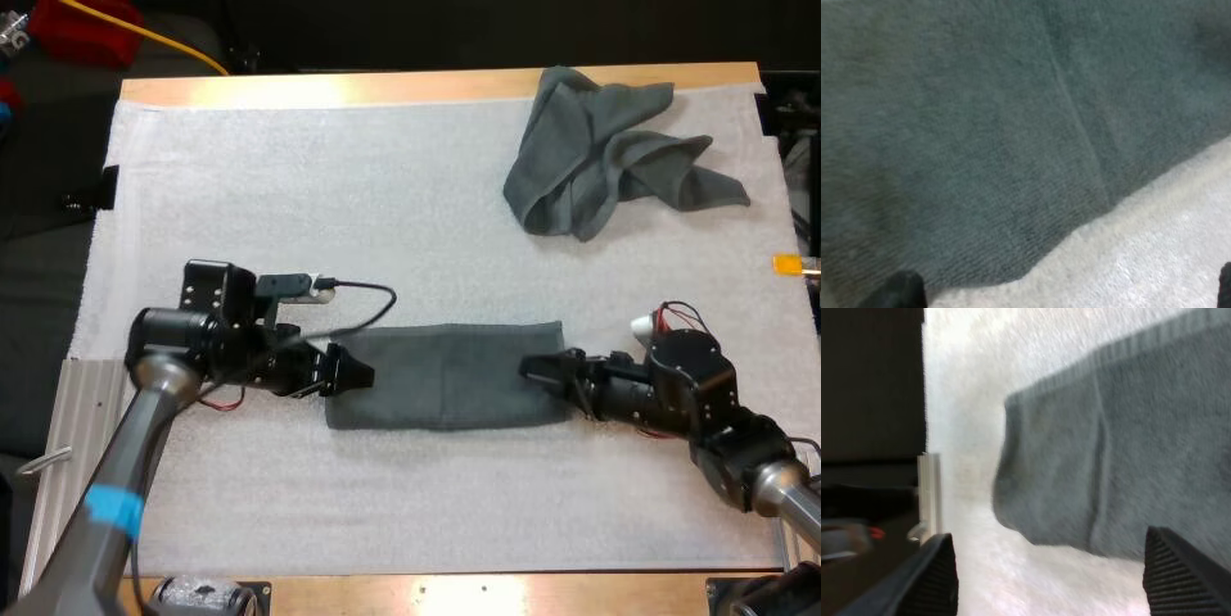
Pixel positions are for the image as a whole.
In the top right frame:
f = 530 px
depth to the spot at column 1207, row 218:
32.5 cm
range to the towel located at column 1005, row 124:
24.1 cm
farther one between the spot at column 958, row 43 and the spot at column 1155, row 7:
the spot at column 1155, row 7
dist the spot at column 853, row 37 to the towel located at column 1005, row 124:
7.3 cm
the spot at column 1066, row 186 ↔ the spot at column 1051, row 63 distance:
6.1 cm
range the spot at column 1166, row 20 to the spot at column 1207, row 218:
12.4 cm
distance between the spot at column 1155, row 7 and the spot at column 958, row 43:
12.6 cm
